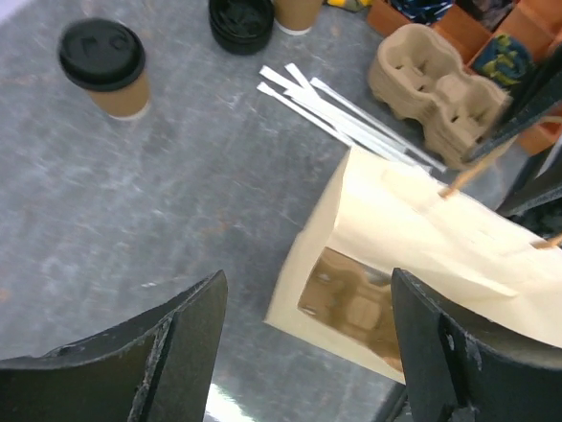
The coffee at column 102, row 58 - right of the hand or not? Answer yes or no.
Answer: no
How far forward along the gripper's axis does the coffee at column 102, row 58 sit relative to the gripper's fingertips? Answer in mm. Just the number.
Answer: 318
